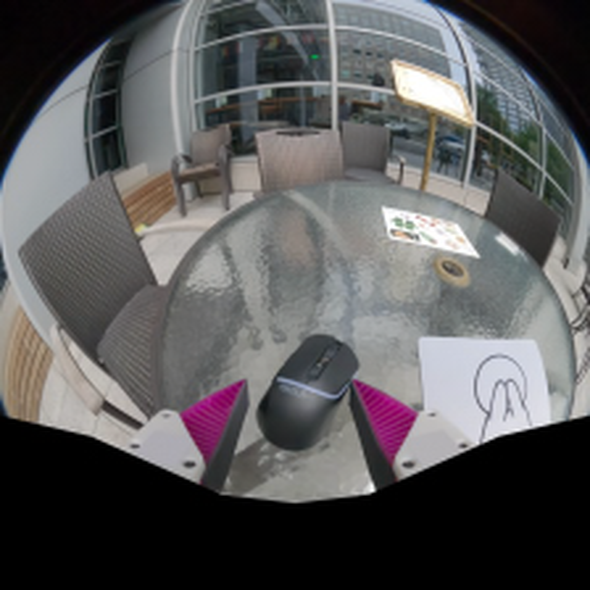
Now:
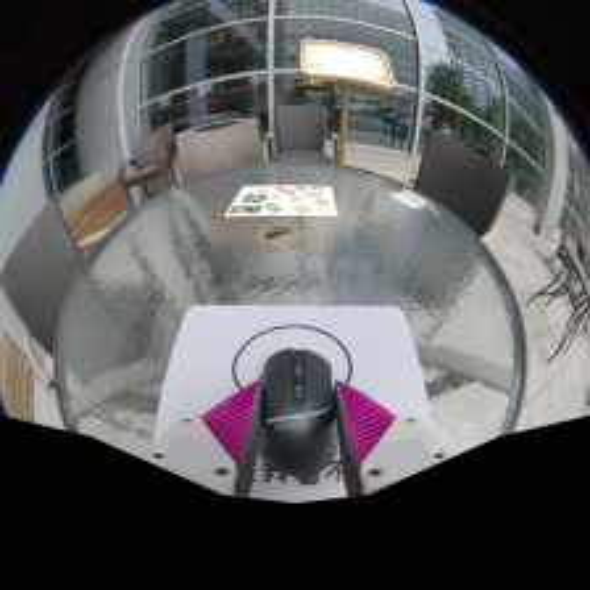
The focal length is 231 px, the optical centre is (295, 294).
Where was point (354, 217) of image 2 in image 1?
[488, 259]
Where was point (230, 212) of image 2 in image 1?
[391, 234]
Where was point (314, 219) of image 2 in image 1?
[465, 258]
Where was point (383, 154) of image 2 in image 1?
[437, 180]
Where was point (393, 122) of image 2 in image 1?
[447, 149]
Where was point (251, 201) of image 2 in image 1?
[404, 226]
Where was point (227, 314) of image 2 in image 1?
[455, 348]
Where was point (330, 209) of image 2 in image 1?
[470, 248]
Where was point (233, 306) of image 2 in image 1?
[455, 340]
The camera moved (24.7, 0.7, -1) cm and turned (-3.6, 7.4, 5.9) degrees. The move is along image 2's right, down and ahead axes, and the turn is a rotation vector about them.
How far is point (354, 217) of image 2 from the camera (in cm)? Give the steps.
Match in image 1: (488, 259)
Lens distortion: too large to triangulate
Depth by eye ≈ 41.3 cm
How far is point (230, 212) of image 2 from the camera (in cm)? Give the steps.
Match in image 1: (391, 234)
Lens distortion: too large to triangulate
Depth by eye ≈ 42.9 cm
